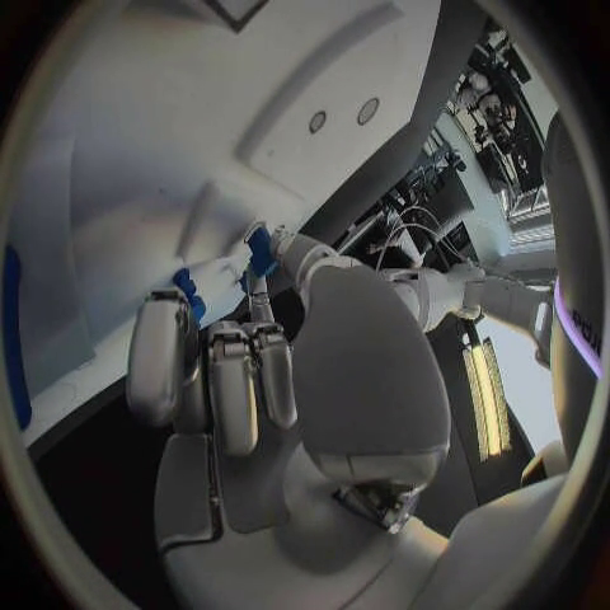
Prompt: Compute the depth of pixel (268, 158) in camera coordinates. Measure in cm. Leave out the unit.
Response: 8.2

Prompt: Relative to the camera, is pixel (234, 253) farther off than pixel (238, 225)? Write 1 for yes and 0 for no.
Response: 1

Prompt: Compared with pixel (189, 287), is pixel (338, 197) farther from the camera? Write 1 for yes and 0 for no.
Response: 1

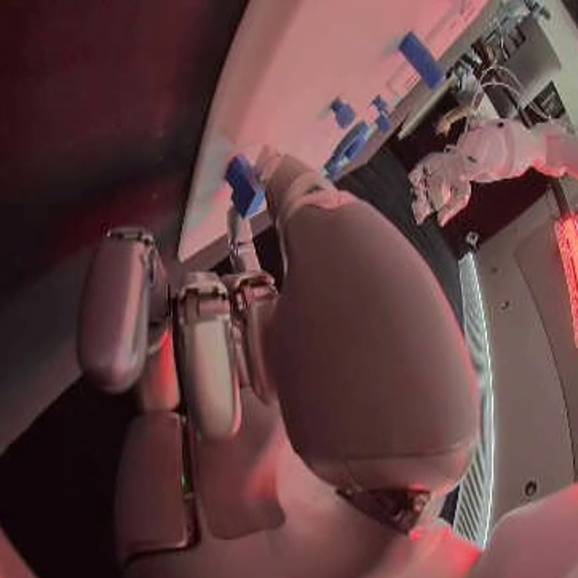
Prompt: Compute the depth of pixel (225, 55) in camera coordinates. Measure in cm. Leave out the unit.
Response: 6.1

Prompt: Relative to the camera, is pixel (181, 227) farther off than pixel (150, 176)? Write 1 for yes and 0 for no.
Response: 1

Prompt: Compared with pixel (253, 189), is pixel (117, 176) farther from the camera? Write 1 for yes and 0 for no.
Response: 0

